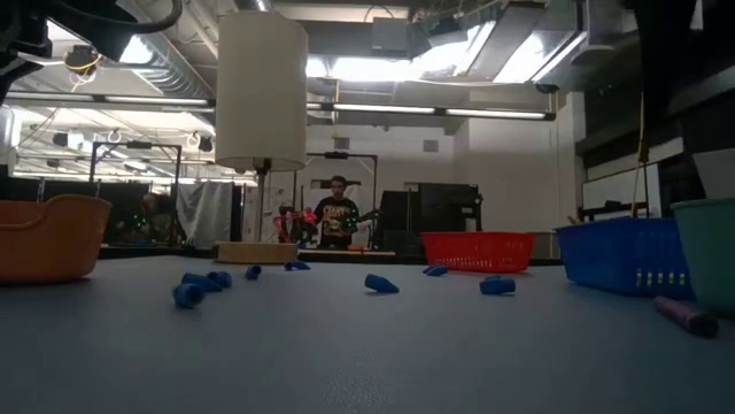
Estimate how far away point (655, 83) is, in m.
0.170
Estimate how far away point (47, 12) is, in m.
0.231
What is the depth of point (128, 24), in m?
0.254
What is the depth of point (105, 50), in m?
0.251
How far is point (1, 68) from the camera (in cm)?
21.8
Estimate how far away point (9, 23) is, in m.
0.178
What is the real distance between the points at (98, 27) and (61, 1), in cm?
2.1
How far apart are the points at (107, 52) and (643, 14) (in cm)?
31.1
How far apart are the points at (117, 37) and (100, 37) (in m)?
0.010
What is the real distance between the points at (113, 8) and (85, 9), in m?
0.015
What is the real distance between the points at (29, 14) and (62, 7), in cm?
1.8
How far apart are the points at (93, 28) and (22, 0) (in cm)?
3.5
